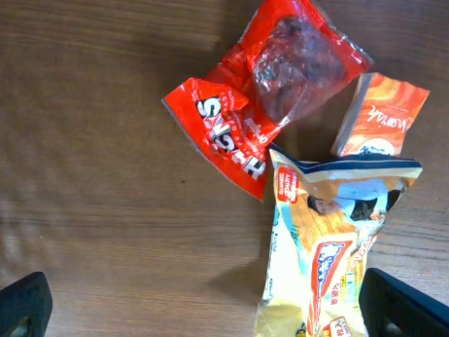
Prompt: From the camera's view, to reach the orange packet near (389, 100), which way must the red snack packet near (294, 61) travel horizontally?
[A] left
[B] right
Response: [B]

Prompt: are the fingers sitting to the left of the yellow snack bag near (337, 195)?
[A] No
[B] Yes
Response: [B]

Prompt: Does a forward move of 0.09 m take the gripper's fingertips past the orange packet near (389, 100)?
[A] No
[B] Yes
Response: [A]

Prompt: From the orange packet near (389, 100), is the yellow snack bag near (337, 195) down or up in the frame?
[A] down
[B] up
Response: [A]

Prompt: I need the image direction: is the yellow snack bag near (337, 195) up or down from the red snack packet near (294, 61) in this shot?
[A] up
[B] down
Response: [B]

